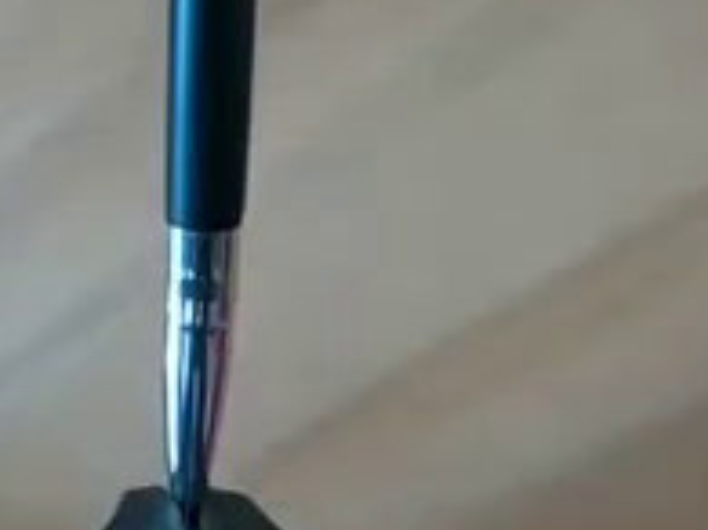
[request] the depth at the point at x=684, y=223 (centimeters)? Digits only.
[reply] 17.6
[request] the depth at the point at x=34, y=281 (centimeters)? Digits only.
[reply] 16.8
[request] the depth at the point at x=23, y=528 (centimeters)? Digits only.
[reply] 18.6
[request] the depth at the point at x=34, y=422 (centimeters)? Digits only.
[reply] 17.8
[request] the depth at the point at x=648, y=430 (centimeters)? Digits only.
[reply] 19.0
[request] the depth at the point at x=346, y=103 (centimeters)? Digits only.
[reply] 16.3
